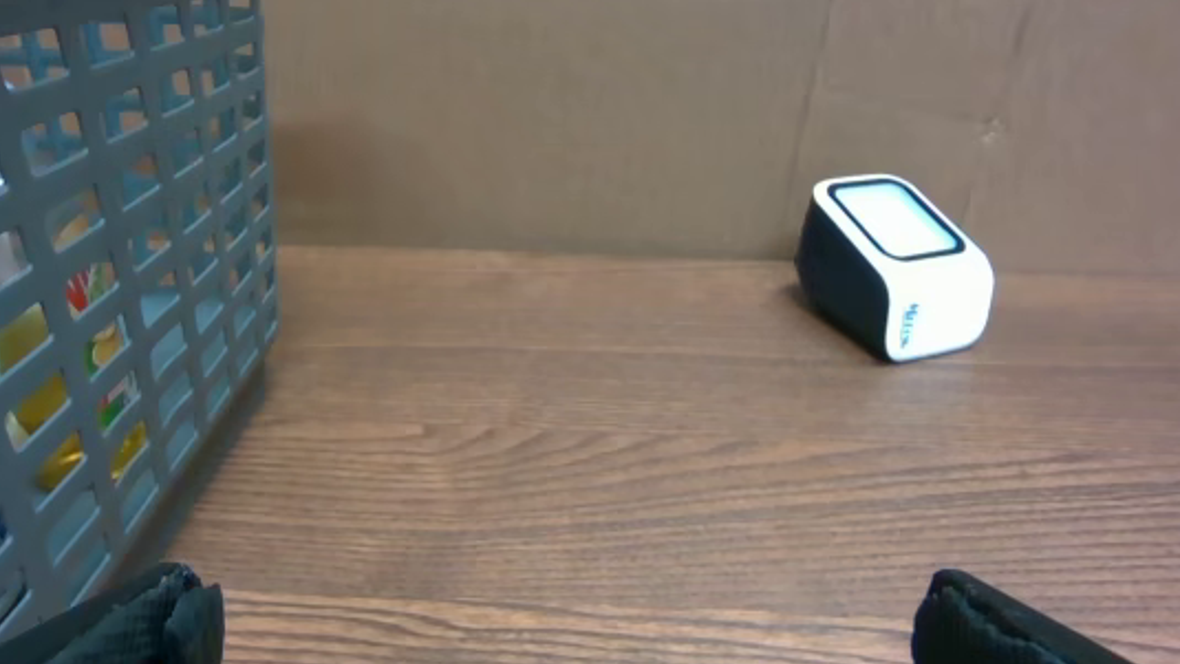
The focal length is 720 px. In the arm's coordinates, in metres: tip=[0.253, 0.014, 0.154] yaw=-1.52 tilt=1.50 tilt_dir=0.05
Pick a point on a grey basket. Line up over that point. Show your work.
Grey basket: at (157, 131)
Spot straight below the gripper: below the image
Offset right in the image ≈ -0.141 m
Offset up in the image ≈ 0.196 m
Image right, in the arm's axes = (cos(yaw), sin(yaw)) = (cos(-1.52), sin(-1.52)) = (0.051, -0.999)
Image up, in the arm's axes = (-sin(yaw), cos(yaw)) = (0.999, 0.051)
Move = offset right · image right + offset up · image up = -0.141 · (0.051, -0.999) + 0.196 · (0.999, 0.051) = (0.189, 0.151) m
Target = tip + move = (0.253, 0.014) + (0.189, 0.151) = (0.442, 0.165) m
Length of the move = √(0.189² + 0.151²) = 0.242 m
Lined up before the move (within 0.02 m)? 0.242 ≥ 0.02, so no
